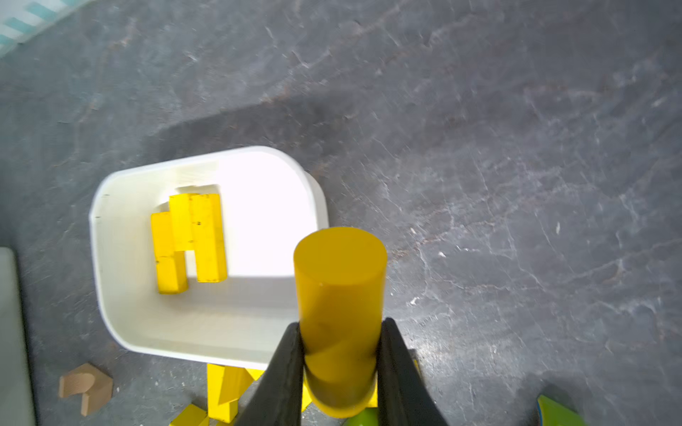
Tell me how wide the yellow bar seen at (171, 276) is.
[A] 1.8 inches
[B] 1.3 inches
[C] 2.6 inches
[B] 1.3 inches
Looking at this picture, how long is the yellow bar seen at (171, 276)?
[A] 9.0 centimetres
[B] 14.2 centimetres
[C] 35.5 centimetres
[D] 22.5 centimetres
[A] 9.0 centimetres
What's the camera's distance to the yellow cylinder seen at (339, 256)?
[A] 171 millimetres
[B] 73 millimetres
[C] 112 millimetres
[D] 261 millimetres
[B] 73 millimetres
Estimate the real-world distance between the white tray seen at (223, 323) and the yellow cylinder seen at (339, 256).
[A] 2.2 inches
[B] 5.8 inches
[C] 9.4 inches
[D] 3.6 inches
[C] 9.4 inches
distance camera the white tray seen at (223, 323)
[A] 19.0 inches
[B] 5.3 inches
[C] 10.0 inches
[C] 10.0 inches
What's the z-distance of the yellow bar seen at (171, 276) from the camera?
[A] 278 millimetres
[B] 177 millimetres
[A] 278 millimetres
